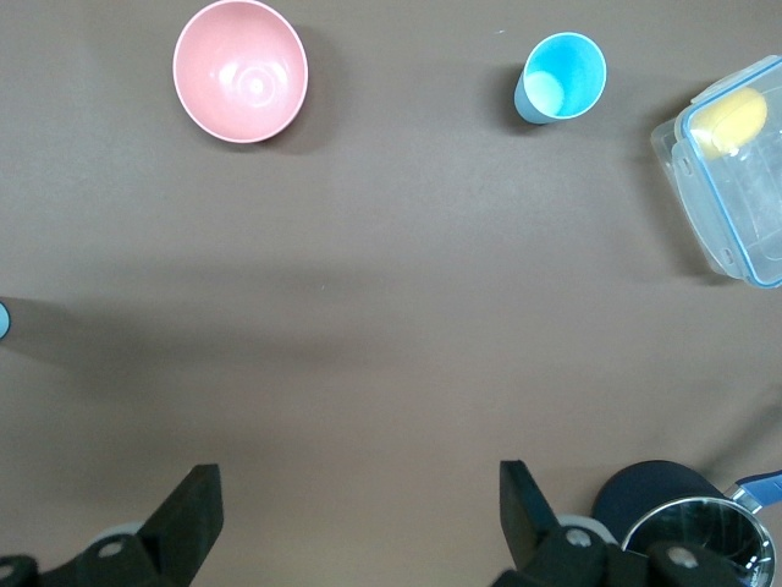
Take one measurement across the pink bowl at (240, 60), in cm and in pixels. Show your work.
Real span ≈ 13.2 cm
Edge pixels: (174, 71), (307, 71)
Span in pixels = 307 − 174 = 133 px
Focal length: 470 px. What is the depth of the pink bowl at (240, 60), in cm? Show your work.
Distance = focal length × real span ÷ span in pixels = 470 × 13.2 ÷ 133 = 46.6 cm
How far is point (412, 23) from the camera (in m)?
0.501
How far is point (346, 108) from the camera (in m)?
0.516
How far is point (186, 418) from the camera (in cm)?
58.1
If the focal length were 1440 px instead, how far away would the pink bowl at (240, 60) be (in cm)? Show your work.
Distance = focal length × real span ÷ span in pixels = 1440 × 13.2 ÷ 133 = 142.9 cm
